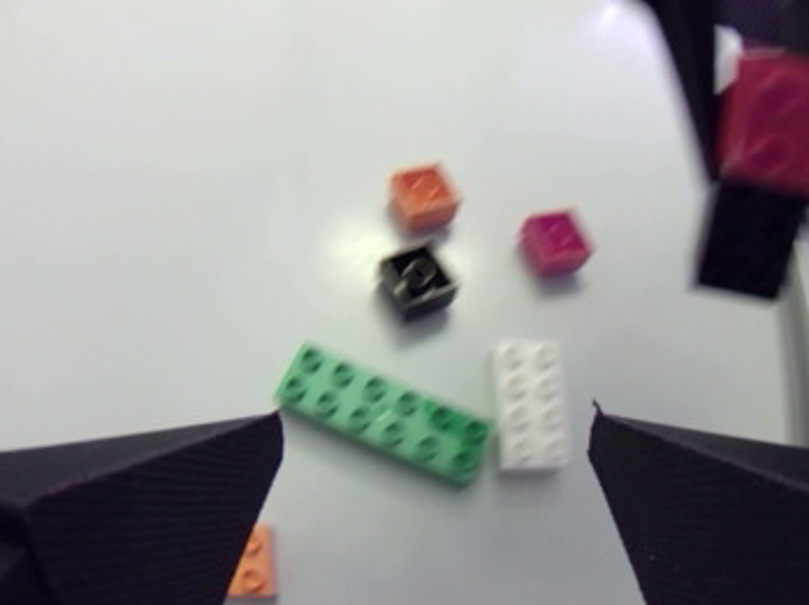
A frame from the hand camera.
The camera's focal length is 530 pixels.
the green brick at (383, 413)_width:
3.3 cm
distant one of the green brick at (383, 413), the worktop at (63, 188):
the worktop
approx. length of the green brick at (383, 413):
10.1 cm
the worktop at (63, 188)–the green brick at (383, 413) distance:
27.1 cm
